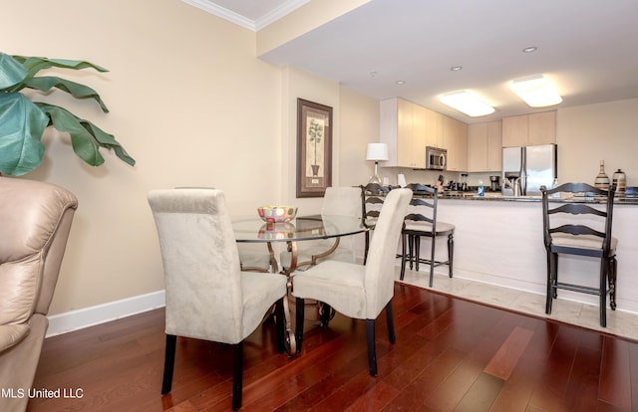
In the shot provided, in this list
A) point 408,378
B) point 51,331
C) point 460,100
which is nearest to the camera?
point 408,378

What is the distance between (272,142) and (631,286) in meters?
3.51

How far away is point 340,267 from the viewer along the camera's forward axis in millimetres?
2078

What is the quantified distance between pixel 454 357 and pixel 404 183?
363 centimetres

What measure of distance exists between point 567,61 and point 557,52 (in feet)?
1.19

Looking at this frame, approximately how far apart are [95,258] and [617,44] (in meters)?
4.92

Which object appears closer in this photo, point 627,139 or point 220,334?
point 220,334

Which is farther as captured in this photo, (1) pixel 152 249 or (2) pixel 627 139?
(2) pixel 627 139

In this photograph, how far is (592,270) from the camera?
9.21 ft

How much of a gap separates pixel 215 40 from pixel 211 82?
402 mm

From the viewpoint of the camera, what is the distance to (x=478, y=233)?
3.44 meters

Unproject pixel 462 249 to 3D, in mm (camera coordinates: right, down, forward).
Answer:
(1586, 481, 3566)

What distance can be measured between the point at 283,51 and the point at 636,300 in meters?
3.79

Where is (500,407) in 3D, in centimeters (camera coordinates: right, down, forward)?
(85, 95, 151)

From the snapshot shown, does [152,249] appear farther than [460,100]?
No

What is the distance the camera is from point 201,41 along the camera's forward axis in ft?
9.59

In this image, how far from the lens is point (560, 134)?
5594mm

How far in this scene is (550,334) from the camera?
2.24 meters

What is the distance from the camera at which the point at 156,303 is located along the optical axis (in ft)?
8.91

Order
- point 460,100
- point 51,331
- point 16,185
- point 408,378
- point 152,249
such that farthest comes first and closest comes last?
point 460,100 → point 152,249 → point 51,331 → point 408,378 → point 16,185

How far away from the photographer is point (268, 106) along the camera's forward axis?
3.56 meters

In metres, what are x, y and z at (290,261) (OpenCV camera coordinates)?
(-0.21, 0.42, 2.43)

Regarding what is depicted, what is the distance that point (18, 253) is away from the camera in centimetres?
128
